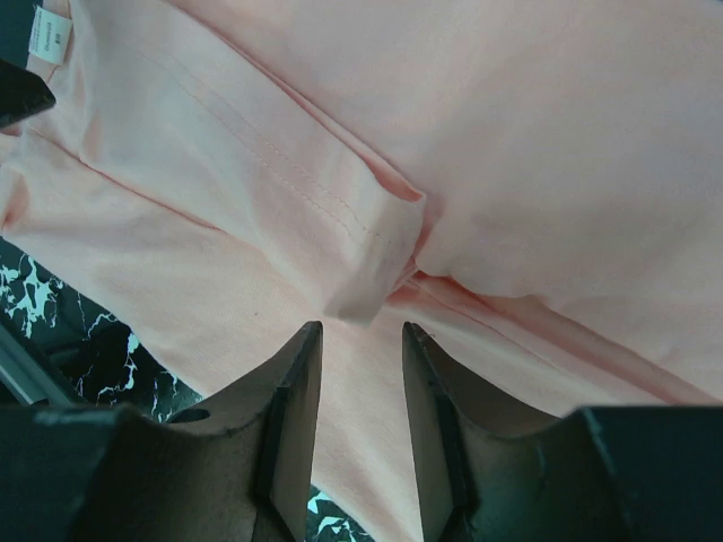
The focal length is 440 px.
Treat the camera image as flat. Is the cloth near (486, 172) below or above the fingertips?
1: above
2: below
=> 1
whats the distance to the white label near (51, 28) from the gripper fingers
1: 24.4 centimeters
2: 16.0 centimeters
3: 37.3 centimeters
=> 1
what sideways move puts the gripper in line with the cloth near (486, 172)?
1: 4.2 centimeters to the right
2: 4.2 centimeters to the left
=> 1
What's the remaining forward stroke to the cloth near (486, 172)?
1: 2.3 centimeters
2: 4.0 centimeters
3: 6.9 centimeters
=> 2
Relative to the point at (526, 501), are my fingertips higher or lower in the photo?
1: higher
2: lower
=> 1
